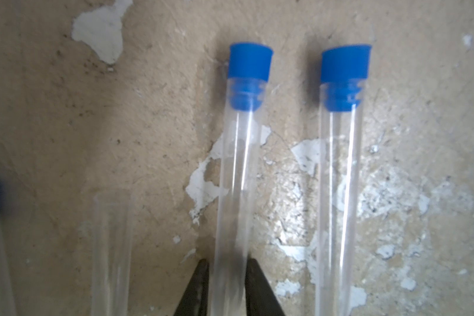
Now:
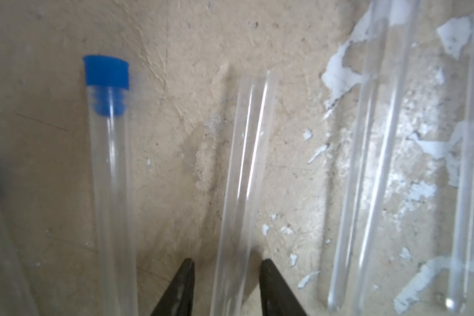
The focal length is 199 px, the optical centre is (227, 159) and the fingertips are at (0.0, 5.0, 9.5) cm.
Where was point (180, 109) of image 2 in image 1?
[52, 215]
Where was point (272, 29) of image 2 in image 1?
[134, 145]
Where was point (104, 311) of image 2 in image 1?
out of view
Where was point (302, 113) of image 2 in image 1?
[170, 220]
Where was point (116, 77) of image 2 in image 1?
out of view
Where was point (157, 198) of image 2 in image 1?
[40, 292]
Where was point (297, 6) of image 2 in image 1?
[157, 126]
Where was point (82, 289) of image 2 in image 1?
out of view
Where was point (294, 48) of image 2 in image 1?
[157, 163]
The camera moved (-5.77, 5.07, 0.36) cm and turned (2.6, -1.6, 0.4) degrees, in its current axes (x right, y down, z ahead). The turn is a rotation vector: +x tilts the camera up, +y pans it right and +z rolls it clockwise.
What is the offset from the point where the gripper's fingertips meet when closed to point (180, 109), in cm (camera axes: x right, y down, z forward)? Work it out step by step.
Match in image 1: (52, 215)
Lens distortion: small
Corrected for the turn = (52, 215) rotated by (-2.6, 1.6, -0.4) degrees = (60, 225)
Disparity in x = 60 - 180 = -120 px
Pixels from centre = 60 - 227 = -167 px
Depth = (focal length * move right - pixels from centre * move ahead) / disparity = (199 * (-5.77) - (-167) * 0.36) / (-120) = (-1148.23 - (-60.12)) / (-120) = -1088.11 / (-120) = 9.1 cm
Right of the camera ≈ -2.2 cm
Down from the camera ≈ -2.1 cm
From the fingertips = (right, down, depth) - fingertips = (-2.2, -2.1, 9.1) - (0.0, 5.0, 9.5) = (-2.2, -7.1, -0.4) cm
Is that point where the fingertips would close? no
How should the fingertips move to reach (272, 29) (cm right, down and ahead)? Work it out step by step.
Match in image 1: (134, 145)
Lens distortion: small
Corrected for the turn = (134, 145) rotated by (-2.6, 1.6, -0.4) degrees = (141, 155)
Disparity in x = 141 - 272 = -131 px
Pixels from centre = 141 - 227 = -86 px
Depth = (focal length * move right - pixels from centre * move ahead) / disparity = (199 * (-5.77) - (-86) * 0.36) / (-131) = (-1148.23 - (-30.96)) / (-131) = -1117.27 / (-131) = 8.5 cm
Right of the camera ≈ 1.9 cm
Down from the camera ≈ -5.2 cm
From the fingertips = (right, down, depth) - fingertips = (1.9, -5.2, 8.5) - (0.0, 5.0, 9.5) = (1.9, -10.2, -1.0) cm
Is that point where the fingertips would close? no
